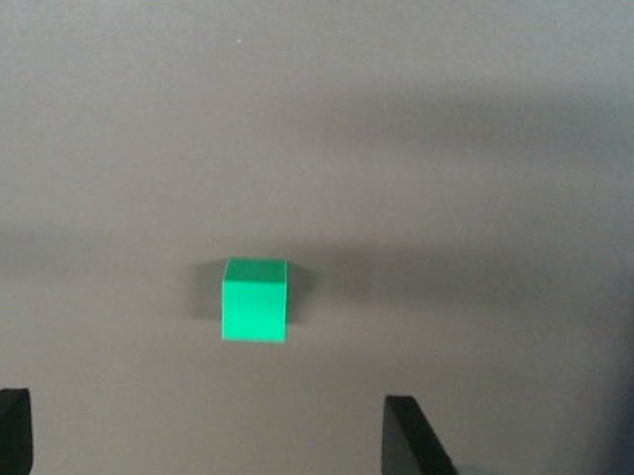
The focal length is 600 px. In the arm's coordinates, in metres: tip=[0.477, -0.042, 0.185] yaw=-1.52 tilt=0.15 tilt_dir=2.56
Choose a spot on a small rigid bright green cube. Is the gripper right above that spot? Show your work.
Small rigid bright green cube: at (256, 282)
Where the gripper would land: (255, 247)
Offset right in the picture ≈ 0.003 m
Offset up in the picture ≈ -0.009 m
Picture right, in the arm's axes = (cos(yaw), sin(yaw)) = (cos(-1.52), sin(-1.52)) = (0.051, -0.999)
Picture up, in the arm's axes = (-sin(yaw), cos(yaw)) = (0.999, 0.051)
Move = offset right × picture right + offset up × picture up = 0.003 × (0.051, -0.999) + (-0.009) × (0.999, 0.051) = (-0.009, -0.003) m
Target = tip + move = (0.477, -0.042) + (-0.009, -0.003) = (0.468, -0.045) m
Length of the move = √((-0.009)² + (-0.003)²) = 0.009 m
Lined up (within 0.02 m)? 0.009 < 0.02, so yes
